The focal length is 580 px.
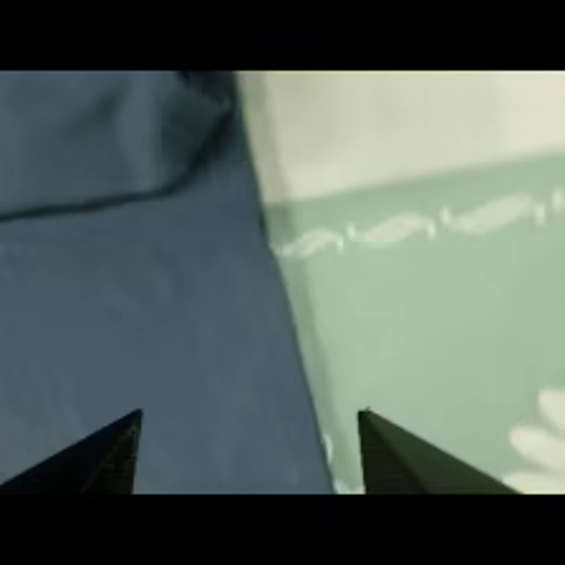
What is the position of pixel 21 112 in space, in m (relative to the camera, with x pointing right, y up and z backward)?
(-0.111, 0.100, -0.286)

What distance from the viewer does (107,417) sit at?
1.122ft

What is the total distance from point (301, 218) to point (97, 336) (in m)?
0.144

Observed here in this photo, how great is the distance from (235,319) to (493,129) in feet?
0.441

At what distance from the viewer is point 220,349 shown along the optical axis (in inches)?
11.20

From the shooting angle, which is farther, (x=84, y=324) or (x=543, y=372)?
(x=84, y=324)

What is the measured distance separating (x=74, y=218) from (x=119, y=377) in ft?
0.298

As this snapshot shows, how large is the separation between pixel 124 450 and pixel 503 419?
148 mm

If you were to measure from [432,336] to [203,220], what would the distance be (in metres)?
0.113

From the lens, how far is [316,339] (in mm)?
257

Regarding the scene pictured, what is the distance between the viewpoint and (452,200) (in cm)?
21.0

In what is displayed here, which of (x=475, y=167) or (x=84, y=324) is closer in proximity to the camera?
(x=475, y=167)

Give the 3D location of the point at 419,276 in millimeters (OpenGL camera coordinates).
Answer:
(68, 15, -225)

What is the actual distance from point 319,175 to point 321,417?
111mm

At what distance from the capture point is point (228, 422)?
29.8cm

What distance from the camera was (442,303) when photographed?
224mm

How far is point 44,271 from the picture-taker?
32.5 cm

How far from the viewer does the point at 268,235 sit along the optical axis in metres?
0.252

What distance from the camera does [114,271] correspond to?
30.0 centimetres

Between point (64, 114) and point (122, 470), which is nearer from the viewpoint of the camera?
point (122, 470)

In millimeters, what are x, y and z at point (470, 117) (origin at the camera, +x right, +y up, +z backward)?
(77, 67, -198)
